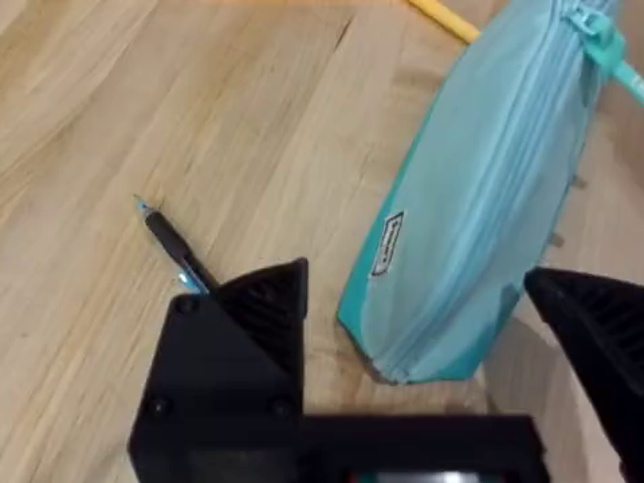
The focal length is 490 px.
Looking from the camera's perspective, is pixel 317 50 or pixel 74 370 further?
pixel 317 50

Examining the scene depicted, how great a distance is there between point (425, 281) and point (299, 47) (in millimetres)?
219

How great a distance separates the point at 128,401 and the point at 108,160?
15.1cm

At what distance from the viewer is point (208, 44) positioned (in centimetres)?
34.5

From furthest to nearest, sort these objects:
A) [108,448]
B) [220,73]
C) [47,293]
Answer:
[220,73] → [47,293] → [108,448]

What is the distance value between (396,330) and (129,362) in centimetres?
14.6

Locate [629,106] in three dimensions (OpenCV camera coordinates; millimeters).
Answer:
(199, -87, 322)

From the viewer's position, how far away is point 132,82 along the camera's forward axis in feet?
1.089

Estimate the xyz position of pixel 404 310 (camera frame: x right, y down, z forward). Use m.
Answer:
(0.034, 0.028, 0.201)

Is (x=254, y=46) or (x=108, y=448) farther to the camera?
(x=254, y=46)

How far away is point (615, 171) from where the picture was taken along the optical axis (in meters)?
0.303

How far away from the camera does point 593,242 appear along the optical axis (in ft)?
0.934

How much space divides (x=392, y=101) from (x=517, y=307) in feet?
0.500

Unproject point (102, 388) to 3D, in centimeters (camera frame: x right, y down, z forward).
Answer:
(-11.4, 7.7, 25.1)

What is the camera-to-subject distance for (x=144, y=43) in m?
0.346

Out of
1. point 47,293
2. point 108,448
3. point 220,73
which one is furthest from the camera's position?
point 220,73

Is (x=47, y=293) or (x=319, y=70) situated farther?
(x=319, y=70)

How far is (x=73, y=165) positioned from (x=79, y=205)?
0.030 meters

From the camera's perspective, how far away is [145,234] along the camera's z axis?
286 millimetres

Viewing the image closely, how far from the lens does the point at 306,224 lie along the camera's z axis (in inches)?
11.37

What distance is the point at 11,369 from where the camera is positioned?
0.836 feet

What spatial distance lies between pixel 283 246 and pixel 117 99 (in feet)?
0.516

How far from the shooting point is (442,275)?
7.35 inches
